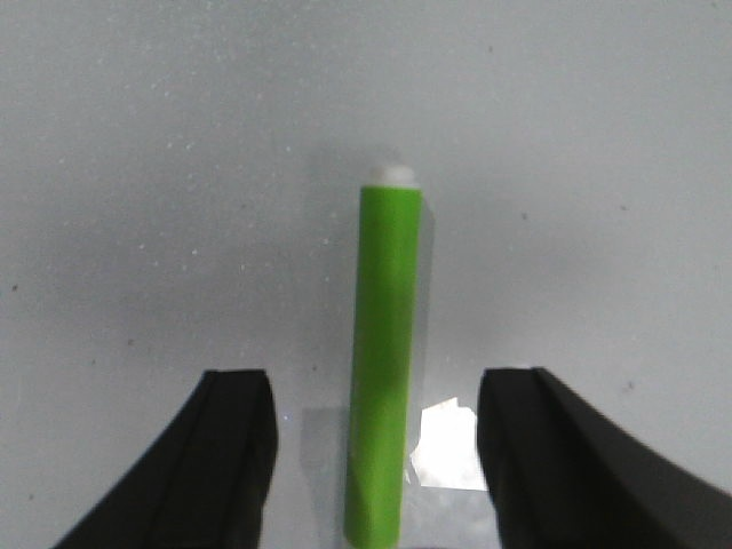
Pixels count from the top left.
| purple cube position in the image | Can't see any purple cube. |
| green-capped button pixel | Not visible. |
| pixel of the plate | No plate in view. |
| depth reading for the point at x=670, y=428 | 159 mm. |
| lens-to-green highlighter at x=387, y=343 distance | 145 mm. |
